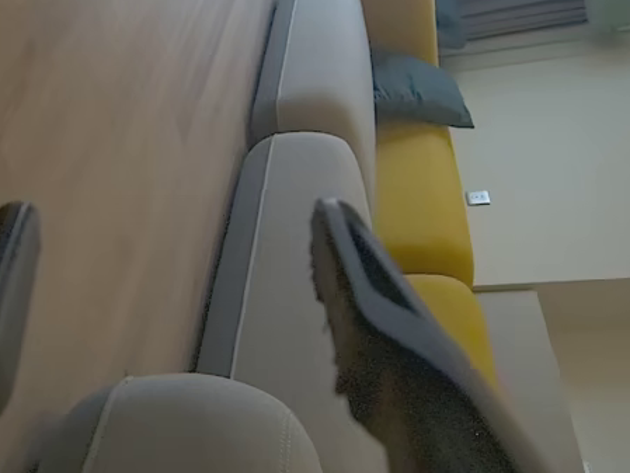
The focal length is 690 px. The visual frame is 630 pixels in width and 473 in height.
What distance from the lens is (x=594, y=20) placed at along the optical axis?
3.990m

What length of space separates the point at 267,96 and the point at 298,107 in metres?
0.123

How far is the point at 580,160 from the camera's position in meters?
3.256

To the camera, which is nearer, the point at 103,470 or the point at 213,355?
the point at 103,470

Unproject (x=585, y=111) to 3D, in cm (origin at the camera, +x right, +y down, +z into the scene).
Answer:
(130.0, -61.8, 355.0)

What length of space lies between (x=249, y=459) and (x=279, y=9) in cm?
221.2

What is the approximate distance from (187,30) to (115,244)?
69.0 centimetres

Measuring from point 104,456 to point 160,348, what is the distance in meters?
0.550

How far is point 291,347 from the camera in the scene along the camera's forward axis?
1.381 meters

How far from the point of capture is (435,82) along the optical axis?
3.042 m

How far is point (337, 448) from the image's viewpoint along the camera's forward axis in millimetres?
1217

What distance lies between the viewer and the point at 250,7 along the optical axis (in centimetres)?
234.4

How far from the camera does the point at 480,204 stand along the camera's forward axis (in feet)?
10.120

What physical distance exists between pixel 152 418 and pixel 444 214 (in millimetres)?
1863

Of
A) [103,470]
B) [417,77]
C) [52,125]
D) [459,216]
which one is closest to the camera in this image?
[103,470]

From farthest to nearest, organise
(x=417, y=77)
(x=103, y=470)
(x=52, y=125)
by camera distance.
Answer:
(x=417, y=77) → (x=52, y=125) → (x=103, y=470)

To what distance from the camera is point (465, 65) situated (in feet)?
13.203

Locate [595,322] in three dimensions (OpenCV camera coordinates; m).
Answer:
(1.051, 0.312, 2.904)

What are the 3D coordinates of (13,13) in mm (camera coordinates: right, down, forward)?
(-405, -298, 853)

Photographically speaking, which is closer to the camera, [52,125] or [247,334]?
[52,125]

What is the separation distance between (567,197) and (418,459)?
3.180 m

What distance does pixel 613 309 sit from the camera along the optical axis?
285.8 cm

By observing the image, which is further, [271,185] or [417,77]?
[417,77]
